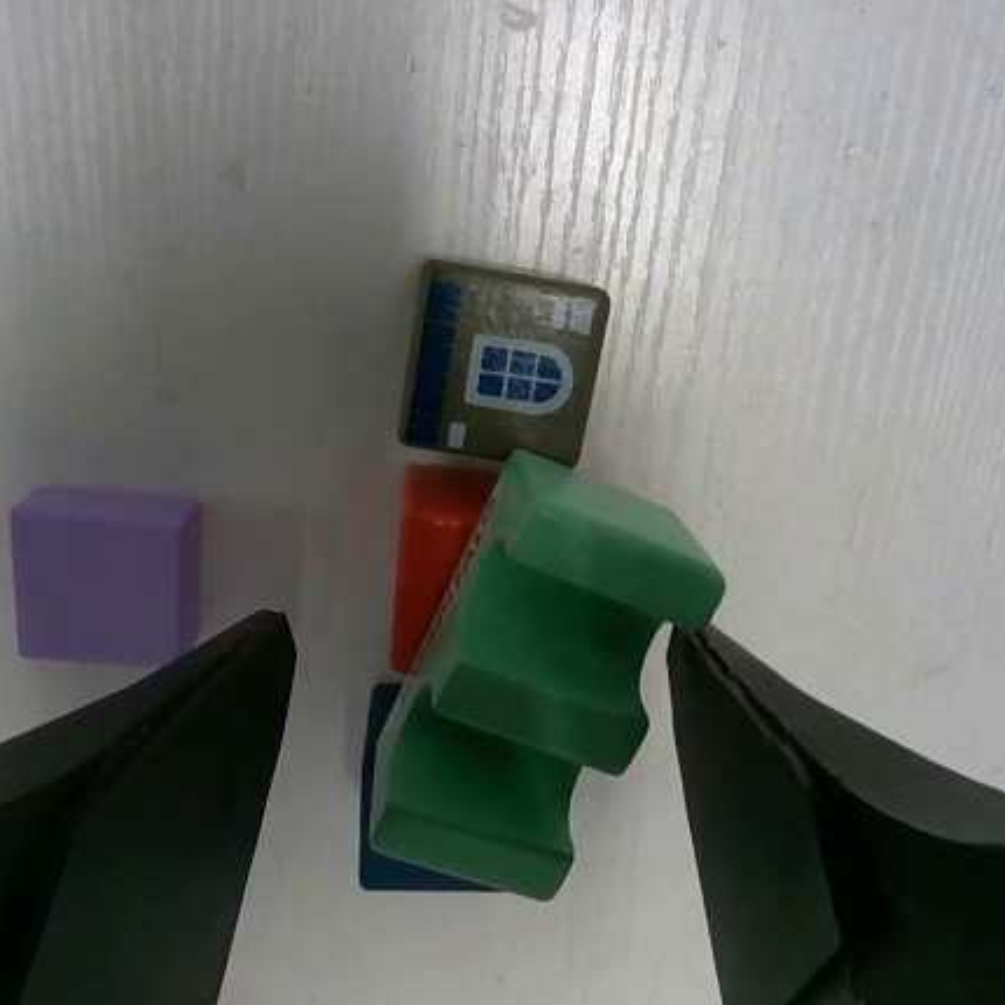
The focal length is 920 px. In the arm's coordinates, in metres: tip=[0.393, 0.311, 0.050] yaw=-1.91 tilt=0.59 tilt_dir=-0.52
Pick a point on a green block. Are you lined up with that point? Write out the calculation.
Green block: pixel (524, 690)
Where the gripper would land: (478, 637)
Offset right in the picture ≈ 0.004 m
Offset up in the picture ≈ 0.003 m
Picture right, in the arm's axes = (cos(yaw), sin(yaw)) = (cos(-1.91), sin(-1.91)) = (-0.333, -0.943)
Picture up, in the arm's axes = (-sin(yaw), cos(yaw)) = (0.943, -0.333)
Move = offset right · picture right + offset up · picture up = 0.004 · (-0.333, -0.943) + 0.003 · (0.943, -0.333) = (0.001, -0.005) m
Target = tip + move = (0.393, 0.311) + (0.001, -0.005) = (0.394, 0.306) m
Length of the move = √(0.001² + (-0.005)²) = 0.005 m
Lined up (within 0.02 m)? 0.005 < 0.02, so yes
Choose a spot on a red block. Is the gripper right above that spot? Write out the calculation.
Red block: pixel (447, 498)
Where the gripper would land: (478, 637)
Offset right in the picture ≈ -0.005 m
Offset up in the picture ≈ 0.020 m
Picture right, in the arm's axes = (cos(yaw), sin(yaw)) = (cos(-1.91), sin(-1.91)) = (-0.333, -0.943)
Picture up, in the arm's axes = (-sin(yaw), cos(yaw)) = (0.943, -0.333)
Move = offset right · picture right + offset up · picture up = -0.005 · (-0.333, -0.943) + 0.020 · (0.943, -0.333) = (0.021, -0.002) m
Target = tip + move = (0.393, 0.311) + (0.021, -0.002) = (0.414, 0.309) m
Length of the move = √(0.021² + (-0.002)²) = 0.021 m
Lined up (within 0.02 m)? 0.021 ≥ 0.02, so no
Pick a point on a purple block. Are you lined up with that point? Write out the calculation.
Purple block: pixel (104, 557)
Where the gripper would land: (478, 637)
Offset right in the picture ≈ -0.065 m
Offset up in the picture ≈ 0.008 m
Picture right, in the arm's axes = (cos(yaw), sin(yaw)) = (cos(-1.91), sin(-1.91)) = (-0.333, -0.943)
Picture up, in the arm's axes = (-sin(yaw), cos(yaw)) = (0.943, -0.333)
Move = offset right · picture right + offset up · picture up = -0.065 · (-0.333, -0.943) + 0.008 · (0.943, -0.333) = (0.029, 0.059) m
Target = tip + move = (0.393, 0.311) + (0.029, 0.059) = (0.422, 0.370) m
Length of the move = √(0.029² + 0.059²) = 0.066 m
Lined up (within 0.02 m)? 0.066 ≥ 0.02, so no
